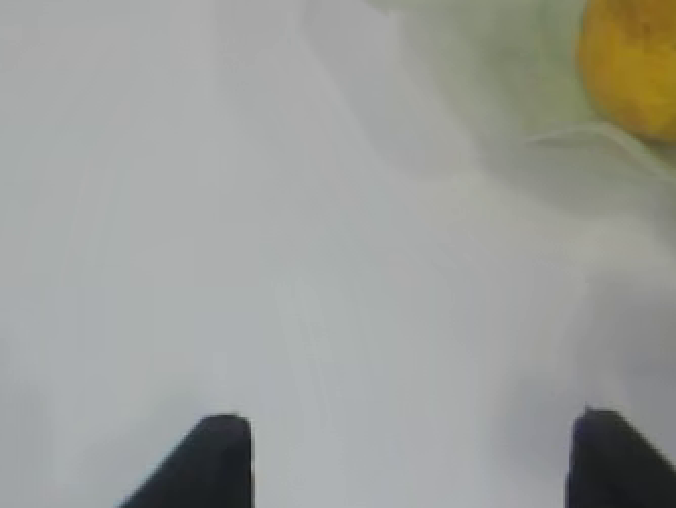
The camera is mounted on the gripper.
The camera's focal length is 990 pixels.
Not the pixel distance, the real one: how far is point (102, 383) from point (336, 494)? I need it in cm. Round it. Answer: roughly 9 cm
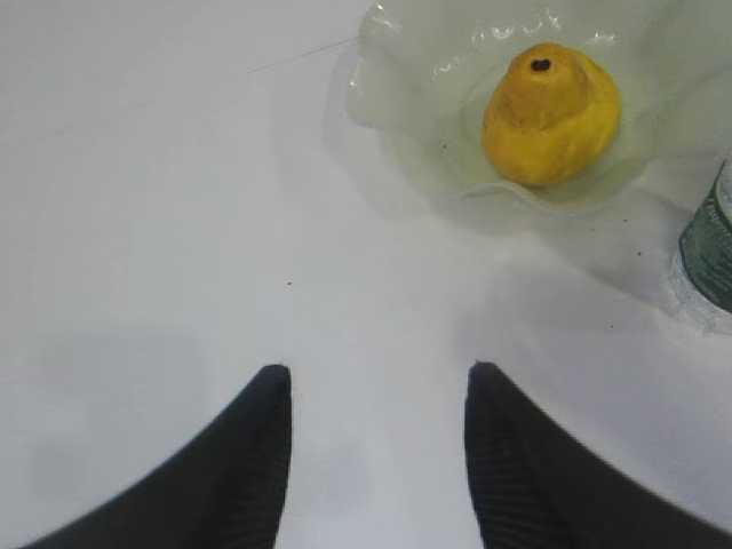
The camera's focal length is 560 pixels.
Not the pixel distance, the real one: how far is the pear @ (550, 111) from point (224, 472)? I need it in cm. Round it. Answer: roughly 25 cm
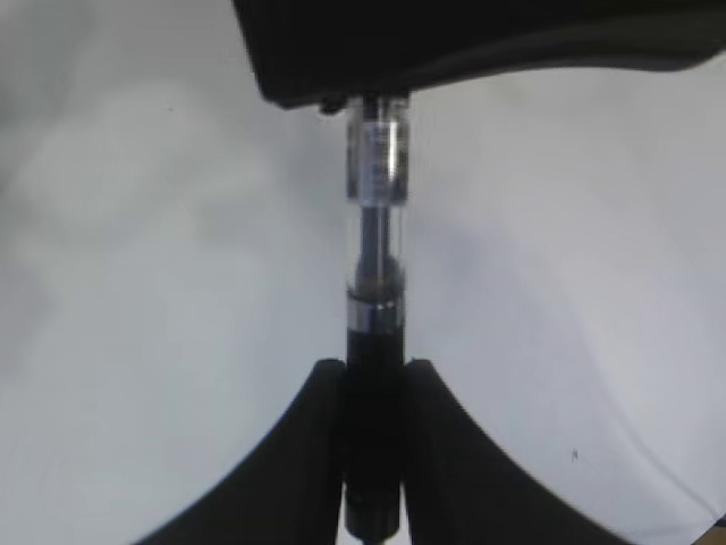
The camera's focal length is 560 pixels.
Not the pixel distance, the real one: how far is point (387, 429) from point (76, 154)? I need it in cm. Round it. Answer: roughly 25 cm
